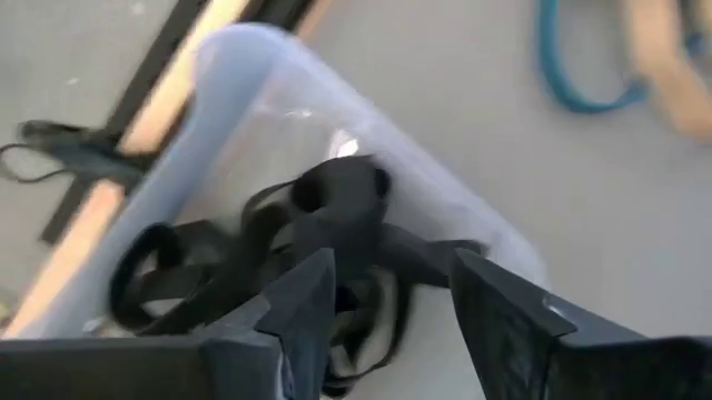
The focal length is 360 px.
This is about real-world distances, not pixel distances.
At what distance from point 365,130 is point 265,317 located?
0.452 ft

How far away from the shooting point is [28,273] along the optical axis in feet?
0.691

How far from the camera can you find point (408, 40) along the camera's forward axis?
7.17 inches

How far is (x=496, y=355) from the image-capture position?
7.8cm

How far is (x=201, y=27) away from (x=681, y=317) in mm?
293

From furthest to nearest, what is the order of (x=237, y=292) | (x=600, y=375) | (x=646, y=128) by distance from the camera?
1. (x=646, y=128)
2. (x=237, y=292)
3. (x=600, y=375)

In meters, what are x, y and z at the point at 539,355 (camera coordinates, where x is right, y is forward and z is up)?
(0.031, 0.062, -0.026)

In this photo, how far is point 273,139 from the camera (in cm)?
19.0

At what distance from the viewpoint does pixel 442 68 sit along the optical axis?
183 mm

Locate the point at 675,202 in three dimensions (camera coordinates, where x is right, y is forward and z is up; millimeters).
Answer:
(163, 184, 0)

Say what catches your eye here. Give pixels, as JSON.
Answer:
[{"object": "black rubber bands", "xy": [257, 250]}]

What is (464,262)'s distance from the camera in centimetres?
9.4

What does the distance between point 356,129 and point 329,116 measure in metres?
0.016

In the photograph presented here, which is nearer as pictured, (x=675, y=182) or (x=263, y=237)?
(x=263, y=237)

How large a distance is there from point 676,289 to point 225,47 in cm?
24.4

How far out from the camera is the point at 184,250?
0.581ft

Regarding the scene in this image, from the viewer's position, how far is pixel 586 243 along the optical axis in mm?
188

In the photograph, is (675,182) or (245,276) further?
(675,182)
